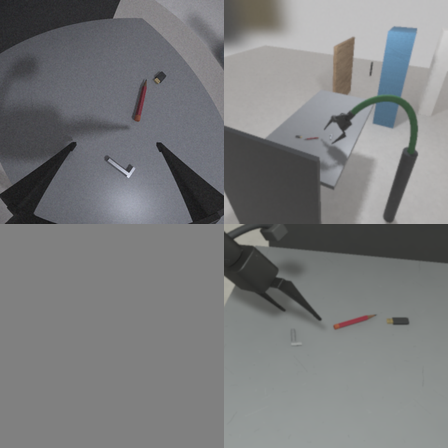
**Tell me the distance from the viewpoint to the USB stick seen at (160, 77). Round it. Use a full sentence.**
The depth of the USB stick seen at (160, 77) is 26 centimetres.

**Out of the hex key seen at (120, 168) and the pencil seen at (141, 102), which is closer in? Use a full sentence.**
Looking at the hex key seen at (120, 168) and the pencil seen at (141, 102), the camera sits closer to the hex key.

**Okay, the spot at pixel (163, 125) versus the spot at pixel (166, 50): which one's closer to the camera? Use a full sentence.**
Between the spot at pixel (163, 125) and the spot at pixel (166, 50), the one closer to the camera is the spot at pixel (163, 125).

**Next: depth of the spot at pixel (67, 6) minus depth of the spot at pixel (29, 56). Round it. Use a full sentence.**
The extra depth of the spot at pixel (67, 6) over the spot at pixel (29, 56) is 12 centimetres.

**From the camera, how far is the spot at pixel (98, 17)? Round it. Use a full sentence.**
The spot at pixel (98, 17) appears at a camera distance of 45 centimetres.

